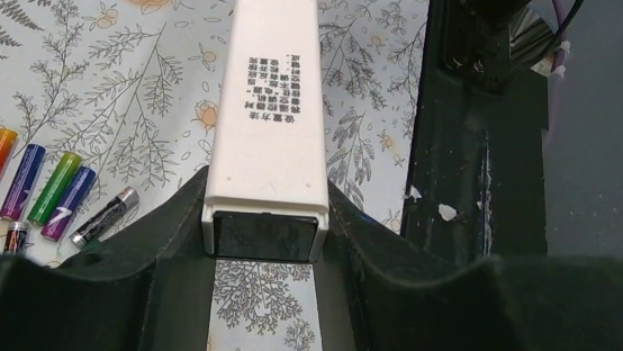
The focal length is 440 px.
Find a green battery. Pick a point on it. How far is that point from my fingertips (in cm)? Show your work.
Where the fingertips would meet: at (264, 180), depth ≈ 14.9 cm
Green battery: at (69, 164), depth ≈ 25.1 cm
Forward = object depth - fingertip depth = 25.1 - 14.9 = 10.2 cm
Right of the fingertips ≈ -11.3 cm
Down from the fingertips ≈ 0.4 cm
Distance = √(forward² + right² + down²) = √(10.2² + (-11.3)² + 0.4²) = 15.2 cm
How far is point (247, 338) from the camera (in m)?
0.247
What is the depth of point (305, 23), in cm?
14.0
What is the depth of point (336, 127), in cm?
32.7
